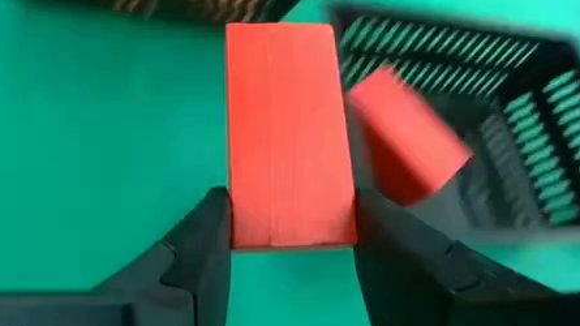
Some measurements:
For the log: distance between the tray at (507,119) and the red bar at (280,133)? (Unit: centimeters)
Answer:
roughly 19.8cm
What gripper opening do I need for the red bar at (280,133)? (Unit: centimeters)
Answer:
I'd put it at 2.9cm.
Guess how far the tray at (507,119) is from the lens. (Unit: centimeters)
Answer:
24.1cm, roughly.
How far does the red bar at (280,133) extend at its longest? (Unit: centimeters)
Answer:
close to 5.7cm
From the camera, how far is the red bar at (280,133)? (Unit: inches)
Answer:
About 4.0in.
